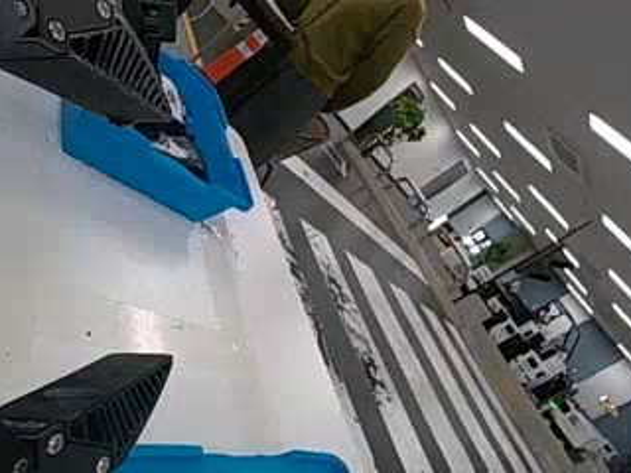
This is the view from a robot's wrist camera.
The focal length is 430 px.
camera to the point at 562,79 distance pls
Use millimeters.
Estimated at 4274 mm.
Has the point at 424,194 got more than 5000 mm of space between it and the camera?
yes
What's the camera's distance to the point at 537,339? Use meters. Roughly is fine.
Approximately 7.94 m.
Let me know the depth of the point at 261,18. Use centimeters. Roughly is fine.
About 131 cm.
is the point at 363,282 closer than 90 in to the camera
no
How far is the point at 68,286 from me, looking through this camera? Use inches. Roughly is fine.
Maybe 14 in.
